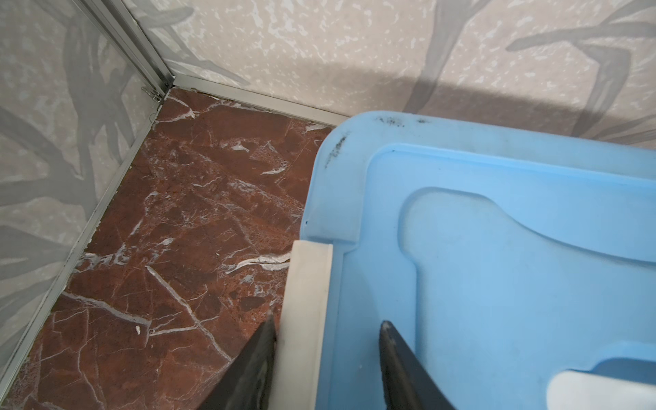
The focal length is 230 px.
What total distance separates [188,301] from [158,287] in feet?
0.127

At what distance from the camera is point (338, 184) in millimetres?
112

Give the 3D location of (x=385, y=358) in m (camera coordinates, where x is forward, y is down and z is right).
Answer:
(0.084, 0.053, 0.021)

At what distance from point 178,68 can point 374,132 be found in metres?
0.391

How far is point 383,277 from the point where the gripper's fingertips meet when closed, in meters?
0.034

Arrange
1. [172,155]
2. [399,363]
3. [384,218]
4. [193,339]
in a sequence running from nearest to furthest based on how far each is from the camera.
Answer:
[399,363], [384,218], [193,339], [172,155]

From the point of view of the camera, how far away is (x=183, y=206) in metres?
0.291

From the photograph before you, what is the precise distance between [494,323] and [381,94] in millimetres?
287

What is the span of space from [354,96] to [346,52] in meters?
0.064

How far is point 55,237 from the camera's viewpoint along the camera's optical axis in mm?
294

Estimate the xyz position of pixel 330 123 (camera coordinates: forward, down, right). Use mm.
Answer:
(341, -112, 6)

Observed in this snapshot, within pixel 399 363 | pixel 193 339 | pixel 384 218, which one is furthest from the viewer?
pixel 193 339

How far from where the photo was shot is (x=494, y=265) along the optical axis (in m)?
0.106

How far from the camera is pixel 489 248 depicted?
10.8cm

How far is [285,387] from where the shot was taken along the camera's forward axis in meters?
0.079

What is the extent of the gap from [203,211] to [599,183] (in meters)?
0.344

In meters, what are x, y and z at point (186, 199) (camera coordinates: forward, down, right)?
(0.294, -0.006, -0.179)

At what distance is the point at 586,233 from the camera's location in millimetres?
114

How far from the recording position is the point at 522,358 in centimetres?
9.6

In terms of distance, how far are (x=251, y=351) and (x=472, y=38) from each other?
303mm

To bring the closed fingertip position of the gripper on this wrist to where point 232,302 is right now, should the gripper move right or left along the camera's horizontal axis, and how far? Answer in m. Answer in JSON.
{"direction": "left", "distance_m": 0.106}

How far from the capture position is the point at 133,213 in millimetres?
285

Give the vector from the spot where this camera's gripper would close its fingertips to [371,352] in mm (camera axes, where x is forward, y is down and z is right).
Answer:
(1, 6, 19)

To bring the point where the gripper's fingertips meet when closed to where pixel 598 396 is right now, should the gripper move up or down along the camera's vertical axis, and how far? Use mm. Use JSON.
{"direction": "down", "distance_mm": 21}

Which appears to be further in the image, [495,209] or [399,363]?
[495,209]

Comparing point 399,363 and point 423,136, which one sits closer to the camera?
point 399,363
